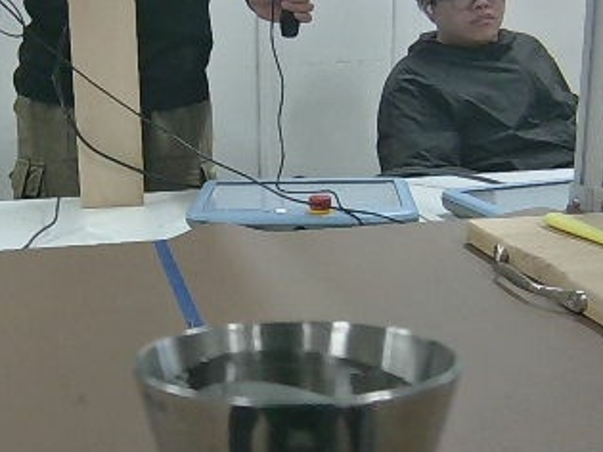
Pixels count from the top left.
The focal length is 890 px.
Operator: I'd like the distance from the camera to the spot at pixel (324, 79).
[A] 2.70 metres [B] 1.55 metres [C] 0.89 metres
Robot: A
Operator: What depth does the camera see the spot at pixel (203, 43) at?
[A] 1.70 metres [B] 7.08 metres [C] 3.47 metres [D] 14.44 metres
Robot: A
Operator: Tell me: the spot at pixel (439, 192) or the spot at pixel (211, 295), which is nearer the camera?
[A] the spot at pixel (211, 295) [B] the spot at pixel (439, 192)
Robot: A
